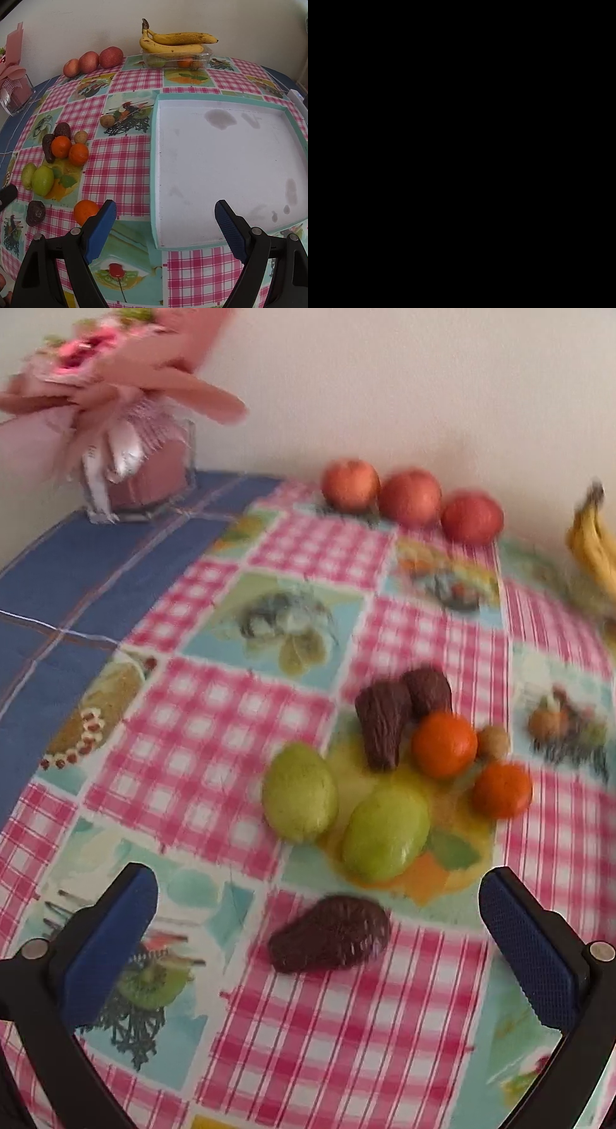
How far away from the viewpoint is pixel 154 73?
1.088 feet

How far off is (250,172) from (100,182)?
22.1 centimetres

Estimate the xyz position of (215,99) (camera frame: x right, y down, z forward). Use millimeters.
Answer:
(111, -102, 236)

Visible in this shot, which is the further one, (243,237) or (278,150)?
(278,150)

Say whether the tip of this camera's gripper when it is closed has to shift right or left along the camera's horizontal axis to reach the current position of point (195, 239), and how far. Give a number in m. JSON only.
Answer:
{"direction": "right", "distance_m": 0.037}

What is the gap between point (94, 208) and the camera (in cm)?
15.7

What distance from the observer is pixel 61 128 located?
23.1 cm

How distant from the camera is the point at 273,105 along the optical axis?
0.218m

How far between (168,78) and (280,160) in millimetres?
291

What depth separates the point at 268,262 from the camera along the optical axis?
10.7 cm

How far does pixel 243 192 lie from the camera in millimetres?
166

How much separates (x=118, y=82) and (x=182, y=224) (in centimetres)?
33.2

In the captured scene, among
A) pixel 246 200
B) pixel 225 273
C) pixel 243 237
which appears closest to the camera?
pixel 243 237

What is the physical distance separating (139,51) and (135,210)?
0.499m

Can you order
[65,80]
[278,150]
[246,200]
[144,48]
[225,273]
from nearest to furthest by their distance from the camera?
[225,273]
[246,200]
[278,150]
[144,48]
[65,80]

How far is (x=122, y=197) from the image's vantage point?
0.604 ft

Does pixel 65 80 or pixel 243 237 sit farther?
pixel 65 80

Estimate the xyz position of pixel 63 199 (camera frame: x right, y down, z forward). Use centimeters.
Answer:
(-14.5, 6.9, 18.8)

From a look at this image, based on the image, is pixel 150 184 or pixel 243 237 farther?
pixel 150 184

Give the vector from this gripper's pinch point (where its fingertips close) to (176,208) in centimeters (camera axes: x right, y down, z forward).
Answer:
(1.7, 2.2, 4.2)

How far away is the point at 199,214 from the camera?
6.31 inches

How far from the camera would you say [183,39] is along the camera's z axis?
296 millimetres

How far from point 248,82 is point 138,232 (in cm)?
41.9

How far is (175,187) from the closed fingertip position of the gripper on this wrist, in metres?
0.058

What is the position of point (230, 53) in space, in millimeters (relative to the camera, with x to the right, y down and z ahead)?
(267, -378, 386)

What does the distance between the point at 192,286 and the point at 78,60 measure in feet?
2.005

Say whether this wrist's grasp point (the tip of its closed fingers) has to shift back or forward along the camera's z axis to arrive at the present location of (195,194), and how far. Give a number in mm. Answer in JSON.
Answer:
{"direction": "forward", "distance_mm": 47}
